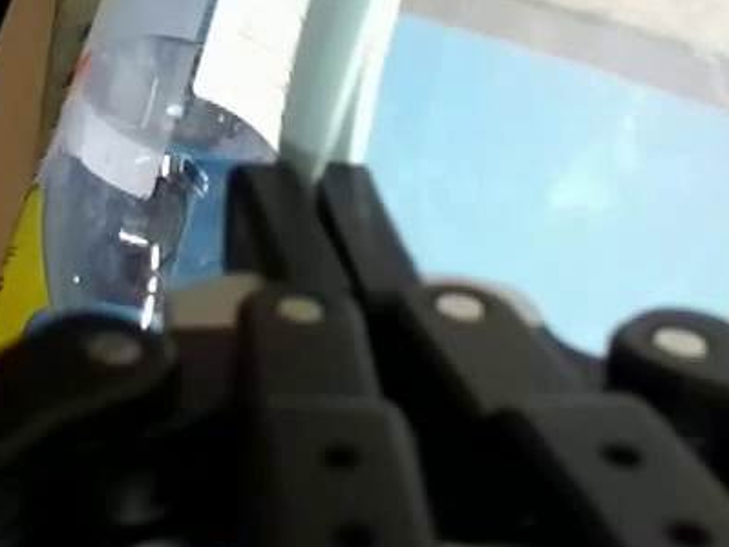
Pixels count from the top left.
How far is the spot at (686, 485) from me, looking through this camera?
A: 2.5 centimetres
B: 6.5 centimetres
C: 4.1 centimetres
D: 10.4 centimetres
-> D
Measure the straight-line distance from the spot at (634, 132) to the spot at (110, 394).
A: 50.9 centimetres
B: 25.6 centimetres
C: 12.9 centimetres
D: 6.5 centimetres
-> C
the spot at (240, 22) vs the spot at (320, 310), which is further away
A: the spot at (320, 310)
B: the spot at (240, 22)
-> B
